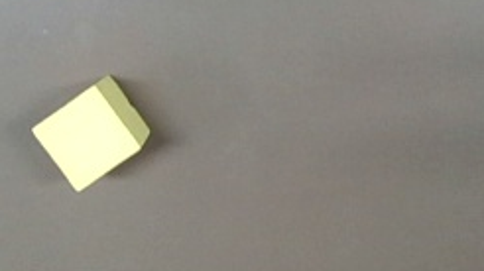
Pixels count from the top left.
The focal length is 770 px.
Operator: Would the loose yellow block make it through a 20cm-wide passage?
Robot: Yes.
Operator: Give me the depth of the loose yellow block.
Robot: The loose yellow block sits 56.7cm from the camera.
